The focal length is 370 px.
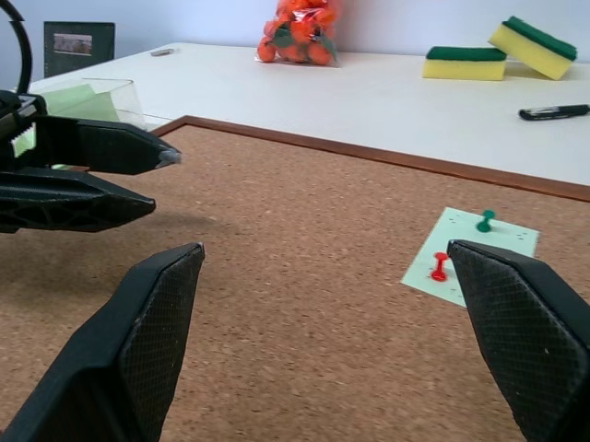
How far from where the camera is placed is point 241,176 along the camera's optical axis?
28.1cm

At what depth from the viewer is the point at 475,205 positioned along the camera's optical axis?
22.5 centimetres

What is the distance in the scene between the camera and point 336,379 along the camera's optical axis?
13.8 cm

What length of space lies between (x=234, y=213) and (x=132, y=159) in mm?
70

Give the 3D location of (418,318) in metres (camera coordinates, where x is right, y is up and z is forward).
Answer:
(0.057, -0.042, 0.158)

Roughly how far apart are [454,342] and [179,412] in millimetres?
112

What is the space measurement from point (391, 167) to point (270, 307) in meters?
0.16

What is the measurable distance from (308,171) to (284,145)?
0.06 meters

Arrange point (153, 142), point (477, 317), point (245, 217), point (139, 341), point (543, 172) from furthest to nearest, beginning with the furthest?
1. point (543, 172)
2. point (245, 217)
3. point (153, 142)
4. point (477, 317)
5. point (139, 341)

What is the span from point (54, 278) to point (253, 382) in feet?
0.45

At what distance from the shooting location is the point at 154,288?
0.07 m

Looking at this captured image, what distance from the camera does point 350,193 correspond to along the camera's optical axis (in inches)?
9.69

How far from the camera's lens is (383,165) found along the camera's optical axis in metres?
0.28

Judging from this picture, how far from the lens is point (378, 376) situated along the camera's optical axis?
0.14 meters

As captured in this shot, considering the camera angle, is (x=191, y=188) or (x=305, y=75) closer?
(x=191, y=188)

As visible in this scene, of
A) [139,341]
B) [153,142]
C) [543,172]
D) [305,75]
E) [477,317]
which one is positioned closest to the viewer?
[139,341]

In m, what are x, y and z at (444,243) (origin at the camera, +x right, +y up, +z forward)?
(0.085, -0.012, 0.197)

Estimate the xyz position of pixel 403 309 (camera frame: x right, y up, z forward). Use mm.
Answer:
(51, -40, 163)

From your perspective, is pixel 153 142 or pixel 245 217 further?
pixel 245 217

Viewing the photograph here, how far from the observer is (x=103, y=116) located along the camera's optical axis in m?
0.38

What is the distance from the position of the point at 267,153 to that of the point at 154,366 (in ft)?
0.85

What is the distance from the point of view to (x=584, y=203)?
0.22 m

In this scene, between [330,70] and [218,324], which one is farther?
[330,70]
